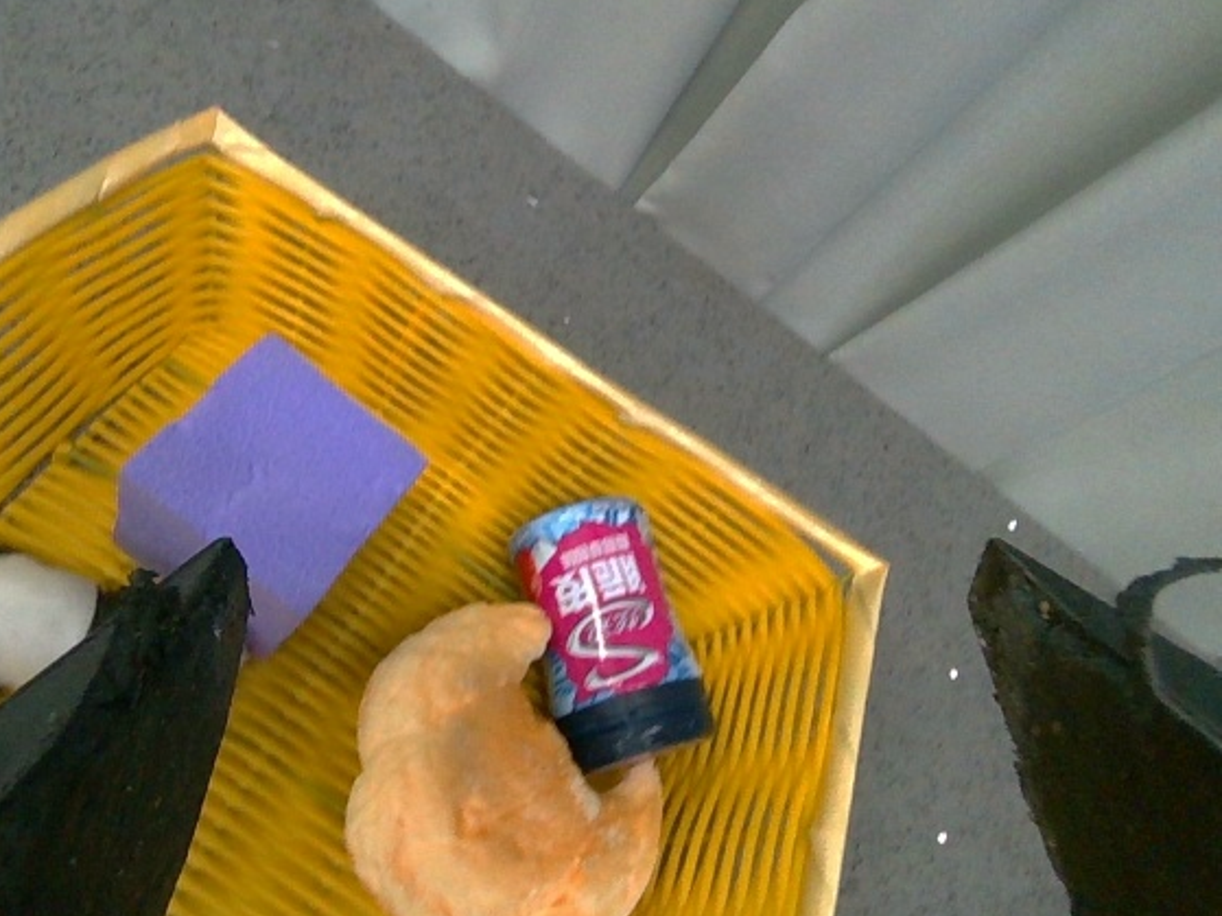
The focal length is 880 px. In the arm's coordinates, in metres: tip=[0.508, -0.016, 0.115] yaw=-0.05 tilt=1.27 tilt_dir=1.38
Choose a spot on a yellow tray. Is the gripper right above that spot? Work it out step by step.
Yellow tray: at (783, 532)
Spot straight below the gripper: (255, 900)
Offset right in the image ≈ 0.143 m
Offset up in the image ≈ 0.113 m
Image right, in the arm's axes = (cos(yaw), sin(yaw)) = (cos(-0.05), sin(-0.05)) = (0.999, -0.050)
Image up, in the arm's axes = (-sin(yaw), cos(yaw)) = (0.050, 0.999)
Move = offset right × image right + offset up × image up = 0.143 × (0.999, -0.050) + 0.113 × (0.050, 0.999) = (0.149, 0.106) m
Goal = tip + move = (0.508, -0.016) + (0.149, 0.106) = (0.657, 0.090) m
Length of the move = √(0.149² + 0.106²) = 0.183 m
Lined up (within 0.02 m)? 0.183 ≥ 0.02, so no
